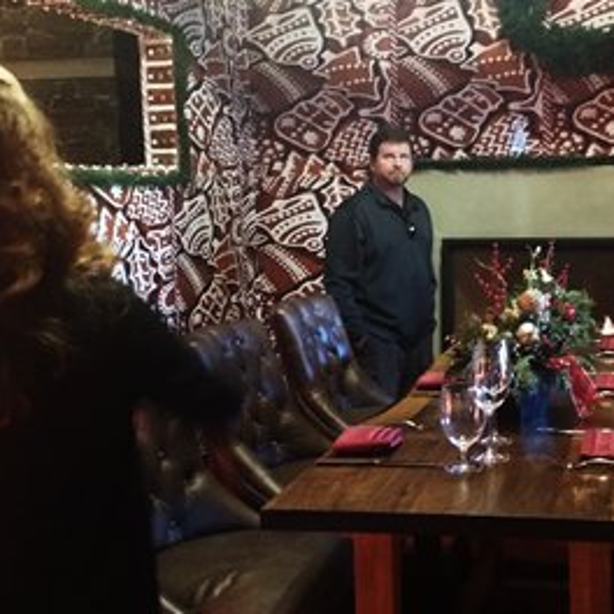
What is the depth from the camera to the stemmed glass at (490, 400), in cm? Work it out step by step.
Edge pixels: (493, 337), (488, 466)
Actual size parallel to the image plane ≈ 28.4 cm
Size in the image = sqrt((493 - 488)^2 + (466 - 337)^2) = 129 px
Focal length ≈ 940 px
Depth = focal length * actual size / size in the image = 940 * 28.4 / 129 = 206.9 cm
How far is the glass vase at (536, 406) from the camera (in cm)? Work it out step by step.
Edge pixels: (538, 371), (532, 433)
Actual size parallel to the image plane ≈ 15.4 cm
Size in the image = sqrt((538 - 532)^2 + (433 - 371)^2) = 62 px
Depth = focal length * actual size / size in the image = 940 * 15.4 / 62 = 233.5 cm
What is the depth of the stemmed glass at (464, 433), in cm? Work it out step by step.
Edge pixels: (461, 383), (461, 474)
Actual size parallel to the image plane ≈ 18.9 cm
Size in the image = 474 - 383 = 91 px
Depth = focal length * actual size / size in the image = 940 * 18.9 / 91 = 195.2 cm
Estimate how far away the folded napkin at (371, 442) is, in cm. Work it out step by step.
Edge pixels: (333, 441), (403, 439)
Actual size parallel to the image plane ≈ 15.5 cm
Size in the image = sqrt((403 - 333)^2 + (441 - 439)^2) = 70 px
Depth = focal length * actual size / size in the image = 940 * 15.5 / 70 = 208.1 cm
